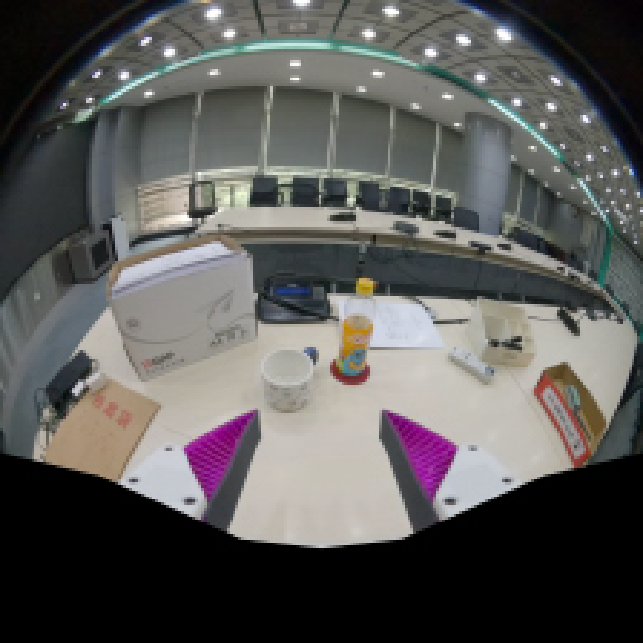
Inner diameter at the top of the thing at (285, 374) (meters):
0.087 m
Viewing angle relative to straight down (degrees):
56°
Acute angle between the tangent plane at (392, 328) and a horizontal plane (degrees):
2°
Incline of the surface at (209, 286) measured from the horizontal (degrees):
89°
